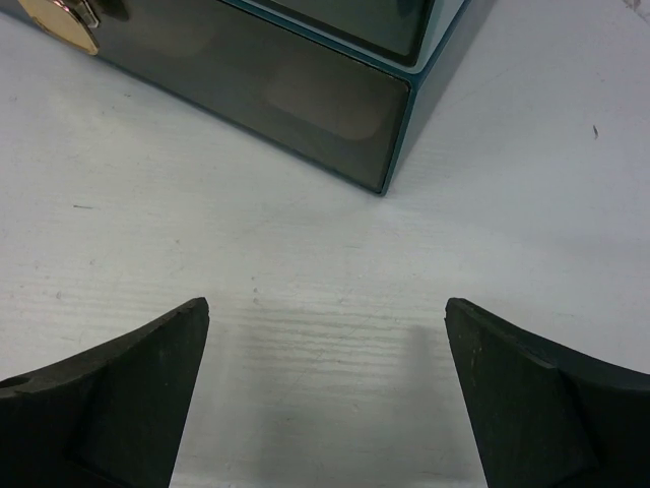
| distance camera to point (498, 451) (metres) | 0.104 |
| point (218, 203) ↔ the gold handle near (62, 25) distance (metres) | 0.105 |
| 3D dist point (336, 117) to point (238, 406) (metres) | 0.125 |
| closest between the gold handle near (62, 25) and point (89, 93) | gold handle near (62, 25) |
